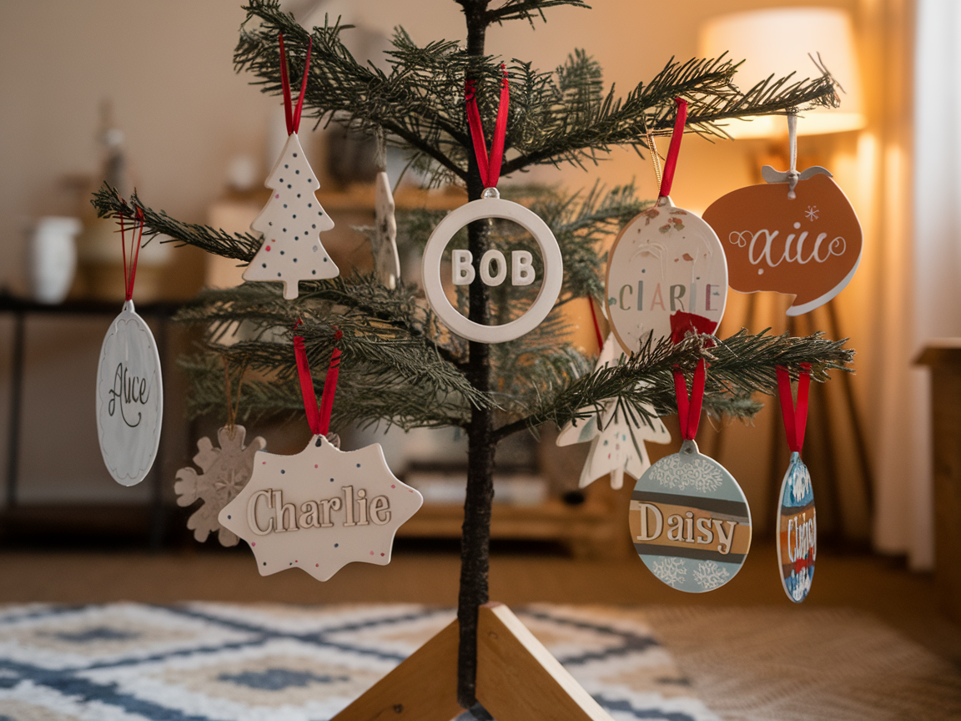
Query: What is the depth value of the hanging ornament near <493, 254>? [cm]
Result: About 65.9 centimeters.
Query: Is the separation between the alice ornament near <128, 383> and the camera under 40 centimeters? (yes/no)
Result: no
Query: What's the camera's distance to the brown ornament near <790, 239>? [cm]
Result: The brown ornament near <790, 239> sits about 69.0 centimeters away.
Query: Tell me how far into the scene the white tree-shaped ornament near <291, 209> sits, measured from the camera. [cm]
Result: The depth is 65.6 centimeters.
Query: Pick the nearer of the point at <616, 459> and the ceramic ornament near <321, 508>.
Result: Closer: the ceramic ornament near <321, 508>
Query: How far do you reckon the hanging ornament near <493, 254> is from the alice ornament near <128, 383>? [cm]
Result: About 22.6 centimeters.
